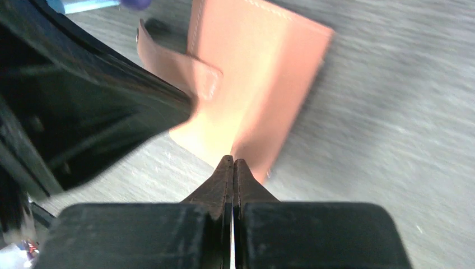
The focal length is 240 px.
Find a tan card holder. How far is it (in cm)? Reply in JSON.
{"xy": [246, 68], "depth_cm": 13.0}
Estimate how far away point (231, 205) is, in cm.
7.8
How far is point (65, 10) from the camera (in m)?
0.168
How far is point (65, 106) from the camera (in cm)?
9.2
